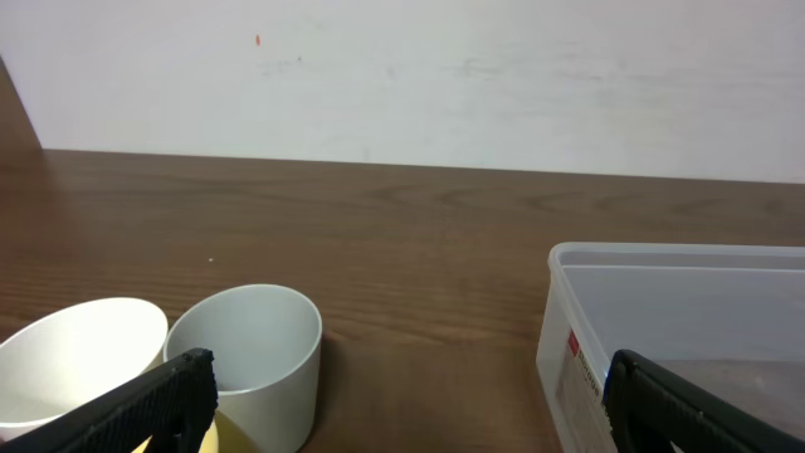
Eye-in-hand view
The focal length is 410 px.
What is the current distance between the fingertips and the container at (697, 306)? Answer in centimeters. Answer: 28.8
Tell me the along-axis distance from the gripper's tips to the round white plastic cup at (255, 322). Answer in centimeters. Answer: 13.0
Operator question: is the round white plastic cup at (255, 322) on the right of the gripper? Answer: nope
